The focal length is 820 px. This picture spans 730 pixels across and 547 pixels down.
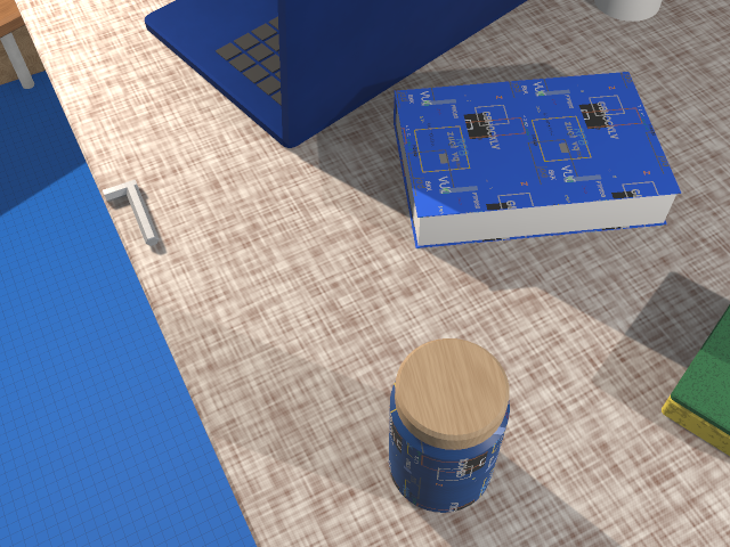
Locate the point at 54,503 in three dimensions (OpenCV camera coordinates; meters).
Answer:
(-0.520, 0.385, 1.373)

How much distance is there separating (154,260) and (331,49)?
0.642 feet

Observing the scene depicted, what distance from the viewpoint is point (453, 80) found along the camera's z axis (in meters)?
0.69

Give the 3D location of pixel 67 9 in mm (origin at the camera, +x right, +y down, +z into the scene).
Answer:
(-271, -241, 747)

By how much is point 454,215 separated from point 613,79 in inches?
7.33

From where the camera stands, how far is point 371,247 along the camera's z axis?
0.58 m

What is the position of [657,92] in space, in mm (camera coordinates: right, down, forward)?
(243, -150, 673)

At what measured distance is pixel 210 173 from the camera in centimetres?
62.8

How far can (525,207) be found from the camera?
55.9 centimetres

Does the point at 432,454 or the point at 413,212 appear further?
the point at 413,212

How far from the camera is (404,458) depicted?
0.43 meters

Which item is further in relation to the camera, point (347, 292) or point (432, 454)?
point (347, 292)

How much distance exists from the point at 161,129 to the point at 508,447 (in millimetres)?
372

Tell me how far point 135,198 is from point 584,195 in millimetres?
324

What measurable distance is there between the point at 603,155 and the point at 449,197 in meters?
0.12

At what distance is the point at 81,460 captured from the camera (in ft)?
4.64

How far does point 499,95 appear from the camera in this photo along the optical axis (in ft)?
2.04

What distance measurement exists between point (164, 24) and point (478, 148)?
31.2cm

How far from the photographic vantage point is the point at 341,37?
0.58m

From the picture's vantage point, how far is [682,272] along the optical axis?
56.8 centimetres
